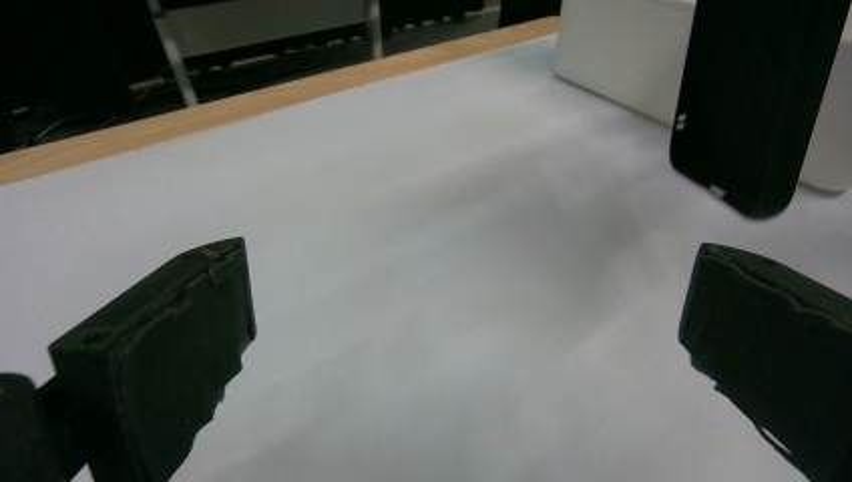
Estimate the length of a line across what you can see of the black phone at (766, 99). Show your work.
Physical span ≈ 5.1 cm
Endpoints: (684, 78), (816, 113)
Span in the image = √((816 − 684)² + (113 − 78)²) = 137 px
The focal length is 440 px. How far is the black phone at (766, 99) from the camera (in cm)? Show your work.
Distance = focal length × physical span / span in the image = 440 × 5.1 / 137 = 16.4 cm
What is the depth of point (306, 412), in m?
0.186
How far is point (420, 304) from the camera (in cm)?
23.0
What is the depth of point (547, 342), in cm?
21.4
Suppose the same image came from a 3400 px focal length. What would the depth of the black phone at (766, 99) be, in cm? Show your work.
Distance = focal length × physical span / span in the image = 3400 × 5.1 / 137 = 126.6 cm
